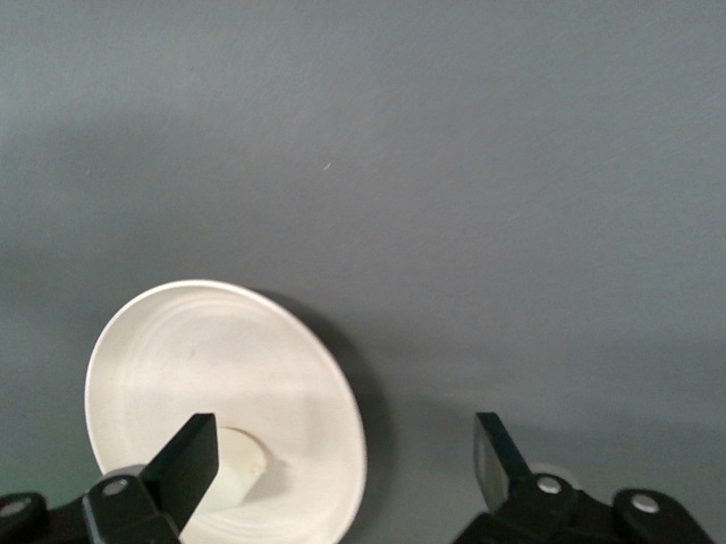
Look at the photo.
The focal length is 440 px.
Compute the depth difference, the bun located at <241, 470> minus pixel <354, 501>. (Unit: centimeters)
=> About 4.4 centimetres
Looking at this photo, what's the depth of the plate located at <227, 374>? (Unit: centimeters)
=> About 29.5 centimetres
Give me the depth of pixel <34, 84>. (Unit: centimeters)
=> About 30.3 centimetres
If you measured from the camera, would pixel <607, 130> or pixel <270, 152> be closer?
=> Pixel <607, 130>
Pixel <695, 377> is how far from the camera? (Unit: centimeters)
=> About 23.0 centimetres
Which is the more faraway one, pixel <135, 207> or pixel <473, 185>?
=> Pixel <135, 207>
